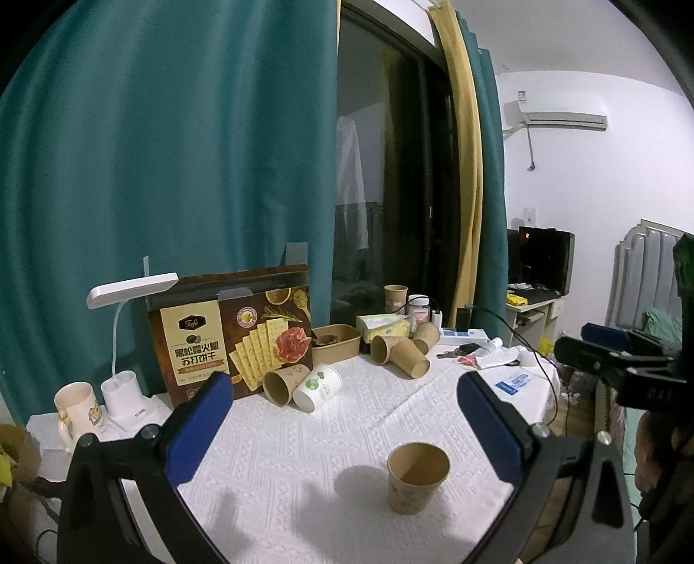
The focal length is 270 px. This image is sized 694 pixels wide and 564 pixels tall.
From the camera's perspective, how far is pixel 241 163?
531mm

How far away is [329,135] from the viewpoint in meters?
0.56

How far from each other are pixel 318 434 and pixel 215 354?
0.786ft

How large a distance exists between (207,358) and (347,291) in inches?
43.17

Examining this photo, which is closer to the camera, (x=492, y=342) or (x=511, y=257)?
(x=492, y=342)

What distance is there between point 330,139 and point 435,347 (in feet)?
2.06

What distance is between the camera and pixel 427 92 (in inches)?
42.98

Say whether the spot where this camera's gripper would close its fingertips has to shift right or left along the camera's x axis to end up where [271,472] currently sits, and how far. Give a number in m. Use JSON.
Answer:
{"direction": "left", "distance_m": 0.107}

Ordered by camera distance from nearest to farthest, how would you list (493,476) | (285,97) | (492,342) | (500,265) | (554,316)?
(493,476) < (285,97) < (492,342) < (500,265) < (554,316)

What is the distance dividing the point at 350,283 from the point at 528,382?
1.16m

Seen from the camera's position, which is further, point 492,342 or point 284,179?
point 492,342

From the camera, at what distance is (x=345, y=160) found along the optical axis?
1.50 metres

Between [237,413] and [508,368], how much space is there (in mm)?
645

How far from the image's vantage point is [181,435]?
6.5 cm

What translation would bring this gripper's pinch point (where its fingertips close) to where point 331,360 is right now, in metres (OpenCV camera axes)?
(-0.032, 0.129, 0.532)

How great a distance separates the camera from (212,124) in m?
0.44

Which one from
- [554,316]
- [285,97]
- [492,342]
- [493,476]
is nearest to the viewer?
[493,476]

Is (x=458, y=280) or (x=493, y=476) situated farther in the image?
(x=458, y=280)

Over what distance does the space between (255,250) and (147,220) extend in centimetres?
27.7

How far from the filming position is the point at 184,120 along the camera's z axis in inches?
15.44

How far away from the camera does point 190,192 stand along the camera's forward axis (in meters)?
0.46

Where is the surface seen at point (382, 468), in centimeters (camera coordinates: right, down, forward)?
(5.7, 25.9, 33.5)

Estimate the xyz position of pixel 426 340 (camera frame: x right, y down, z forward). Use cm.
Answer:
(21.8, 12.0, 67.4)

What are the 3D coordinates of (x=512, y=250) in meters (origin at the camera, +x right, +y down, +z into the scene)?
(1.173, -0.317, 1.579)

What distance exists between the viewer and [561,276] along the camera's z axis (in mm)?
1413

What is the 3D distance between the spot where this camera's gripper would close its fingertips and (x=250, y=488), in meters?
0.31

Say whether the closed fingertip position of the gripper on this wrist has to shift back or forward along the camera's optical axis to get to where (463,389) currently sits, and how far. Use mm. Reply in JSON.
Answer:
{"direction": "back", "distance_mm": 31}
